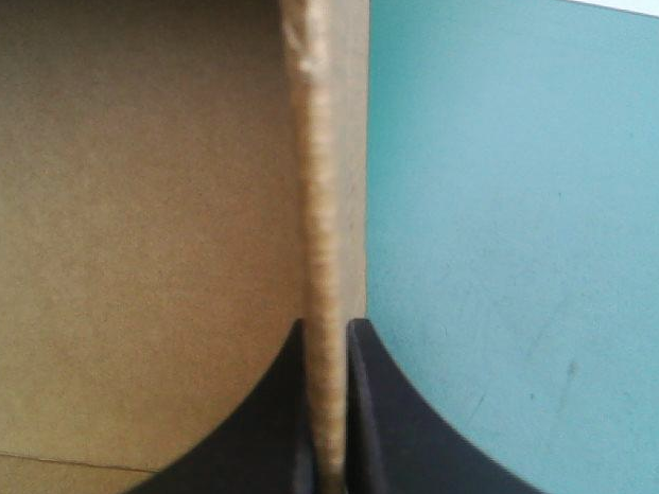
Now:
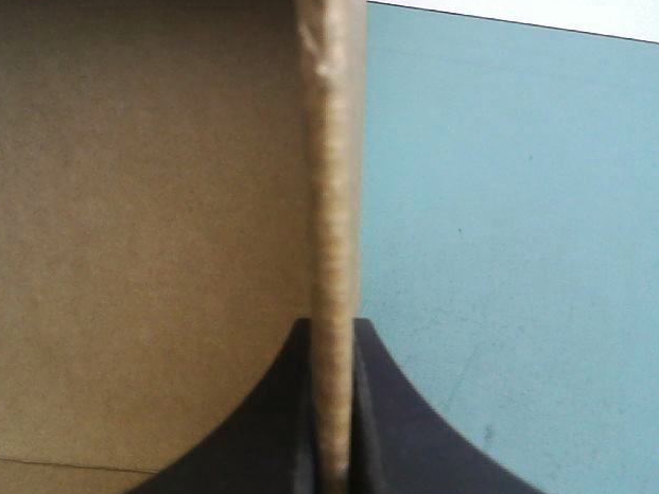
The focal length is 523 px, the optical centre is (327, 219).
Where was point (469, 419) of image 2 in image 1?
[555, 354]
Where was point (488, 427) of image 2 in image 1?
[572, 364]
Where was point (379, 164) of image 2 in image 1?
[488, 132]
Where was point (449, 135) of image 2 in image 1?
[556, 110]
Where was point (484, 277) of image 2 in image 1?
[579, 236]
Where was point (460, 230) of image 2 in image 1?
[559, 194]
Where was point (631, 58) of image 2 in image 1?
out of view
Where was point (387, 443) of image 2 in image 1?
on the gripper
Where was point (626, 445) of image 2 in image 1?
out of view
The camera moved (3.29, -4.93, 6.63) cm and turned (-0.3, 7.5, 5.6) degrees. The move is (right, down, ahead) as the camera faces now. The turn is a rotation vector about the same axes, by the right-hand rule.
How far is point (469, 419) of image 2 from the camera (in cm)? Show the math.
In image 1: (555, 354)
Lens distortion: small
Corrected for the turn = (555, 354) rotated by (0.3, -7.5, -5.6) degrees = (489, 326)
Parallax in y = 326 - 419 = -93 px
Pixels from centre = 326 - 219 = 107 px
Depth = (focal length * move down - pixels from centre * move ahead) / parallax = (523 * (-4.93) - 107 * 6.63) / (-93) = (-2578.39 - 709.41) / (-93) = -3287.8 / (-93) = 35.4 cm
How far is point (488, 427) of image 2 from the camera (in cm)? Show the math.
In image 1: (572, 364)
Lens distortion: small
Corrected for the turn = (572, 364) rotated by (0.3, -7.5, -5.6) degrees = (505, 334)
Parallax in y = 334 - 427 = -93 px
Pixels from centre = 334 - 219 = 115 px
Depth = (focal length * move down - pixels from centre * move ahead) / parallax = (523 * (-4.93) - 115 * 6.63) / (-93) = (-2578.39 - 762.45) / (-93) = -3340.84 / (-93) = 35.9 cm
